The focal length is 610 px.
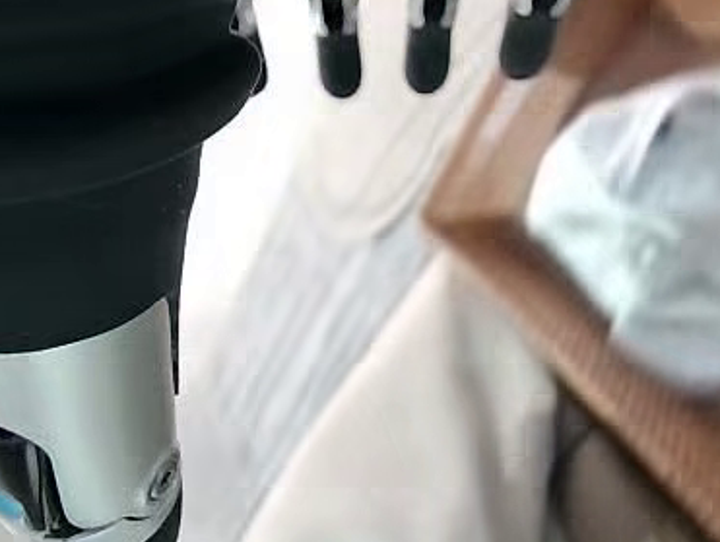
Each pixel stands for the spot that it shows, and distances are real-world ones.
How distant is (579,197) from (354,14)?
319 millimetres

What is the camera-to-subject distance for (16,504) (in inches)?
2.77

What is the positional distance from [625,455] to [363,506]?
182 mm

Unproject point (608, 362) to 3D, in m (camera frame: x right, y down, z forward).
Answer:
(0.183, 0.066, 0.460)

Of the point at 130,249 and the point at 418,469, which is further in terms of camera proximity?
the point at 418,469

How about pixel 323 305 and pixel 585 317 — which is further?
pixel 323 305

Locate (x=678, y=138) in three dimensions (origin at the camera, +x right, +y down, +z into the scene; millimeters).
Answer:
(202, -85, 389)

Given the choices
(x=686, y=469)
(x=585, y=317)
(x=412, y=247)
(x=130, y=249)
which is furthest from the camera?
(x=412, y=247)

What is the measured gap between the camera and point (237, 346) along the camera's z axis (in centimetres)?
134.1

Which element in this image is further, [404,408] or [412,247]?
[412,247]

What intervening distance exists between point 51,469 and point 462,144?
514 millimetres

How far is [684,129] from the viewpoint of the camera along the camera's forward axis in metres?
0.389

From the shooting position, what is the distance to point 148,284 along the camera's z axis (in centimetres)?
6.5

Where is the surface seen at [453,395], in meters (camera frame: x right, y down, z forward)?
(0.069, 0.090, 0.455)

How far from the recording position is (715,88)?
38.6 cm

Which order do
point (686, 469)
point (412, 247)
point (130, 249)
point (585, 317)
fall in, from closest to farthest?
point (130, 249) → point (686, 469) → point (585, 317) → point (412, 247)

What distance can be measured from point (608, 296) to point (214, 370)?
1121mm

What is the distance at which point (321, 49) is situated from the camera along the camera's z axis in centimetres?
15.4

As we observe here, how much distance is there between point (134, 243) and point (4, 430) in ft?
0.081

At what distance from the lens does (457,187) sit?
0.566 m

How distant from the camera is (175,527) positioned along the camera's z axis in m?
0.088

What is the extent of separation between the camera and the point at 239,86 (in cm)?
6.4

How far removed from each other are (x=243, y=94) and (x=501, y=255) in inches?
20.48
